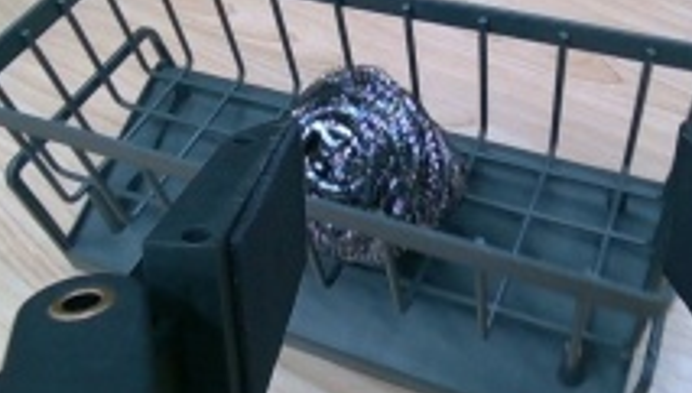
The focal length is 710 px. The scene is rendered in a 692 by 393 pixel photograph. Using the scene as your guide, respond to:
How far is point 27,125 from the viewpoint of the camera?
0.230 meters

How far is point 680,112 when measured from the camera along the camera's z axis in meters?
0.317

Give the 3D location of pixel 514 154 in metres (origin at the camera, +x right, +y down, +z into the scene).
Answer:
(0.065, -0.016, 0.267)

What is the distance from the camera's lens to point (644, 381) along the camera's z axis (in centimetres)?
19.3

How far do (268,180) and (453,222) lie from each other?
6.84 inches

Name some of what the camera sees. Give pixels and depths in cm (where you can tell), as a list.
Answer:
- scourer [375,151]: 20.0 cm
- wire basket [180,108]

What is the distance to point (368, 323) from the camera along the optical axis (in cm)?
26.0

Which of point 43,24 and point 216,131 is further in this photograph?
point 216,131

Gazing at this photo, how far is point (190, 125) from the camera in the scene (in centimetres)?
29.9

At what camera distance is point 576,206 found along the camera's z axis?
0.247m

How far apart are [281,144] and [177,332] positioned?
0.102ft

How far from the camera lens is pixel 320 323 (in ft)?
0.871

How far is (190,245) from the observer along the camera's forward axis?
0.073 meters

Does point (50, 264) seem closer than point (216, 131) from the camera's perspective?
No

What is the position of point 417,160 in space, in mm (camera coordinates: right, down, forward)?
(21, -10, 202)

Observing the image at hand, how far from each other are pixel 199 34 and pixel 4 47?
16.0cm

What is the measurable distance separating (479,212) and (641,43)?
0.273 ft

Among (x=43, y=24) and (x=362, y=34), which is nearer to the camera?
(x=43, y=24)
